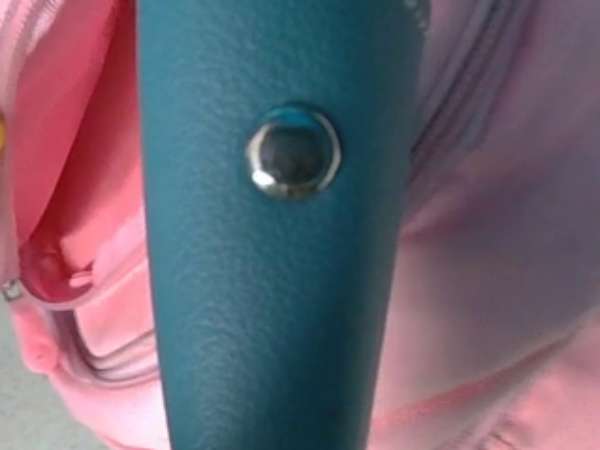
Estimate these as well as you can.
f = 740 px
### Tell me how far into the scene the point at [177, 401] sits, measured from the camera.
5.8cm

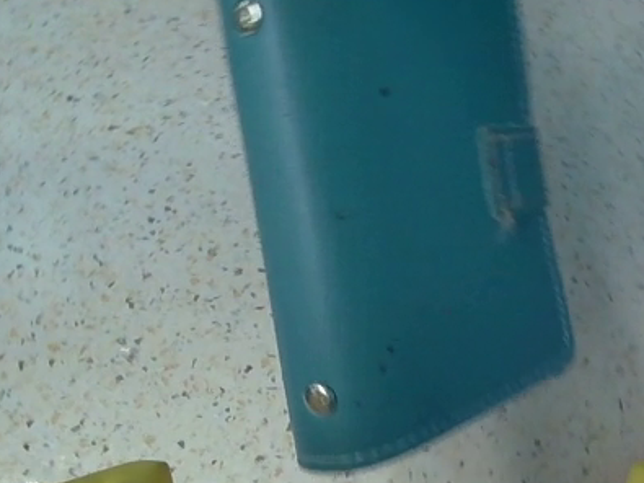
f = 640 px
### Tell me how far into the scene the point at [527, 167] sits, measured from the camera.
14.9cm

